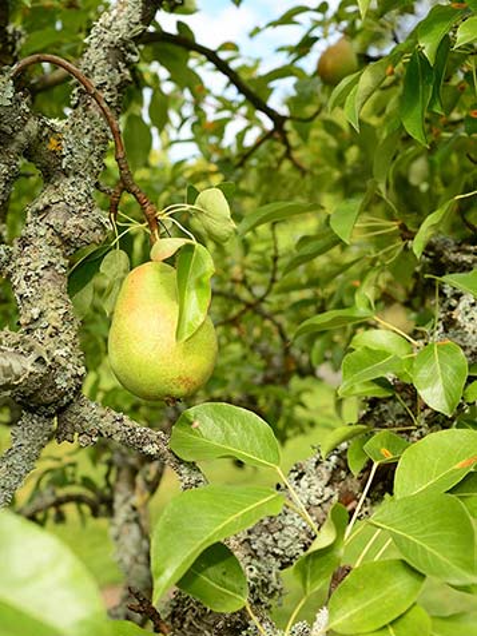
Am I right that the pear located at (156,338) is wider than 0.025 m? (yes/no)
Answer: yes
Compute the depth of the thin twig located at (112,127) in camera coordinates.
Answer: about 0.812 m
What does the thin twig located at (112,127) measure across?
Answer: about 0.006 m
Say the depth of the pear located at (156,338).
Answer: about 0.796 m
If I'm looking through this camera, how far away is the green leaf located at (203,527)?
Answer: about 0.659 m
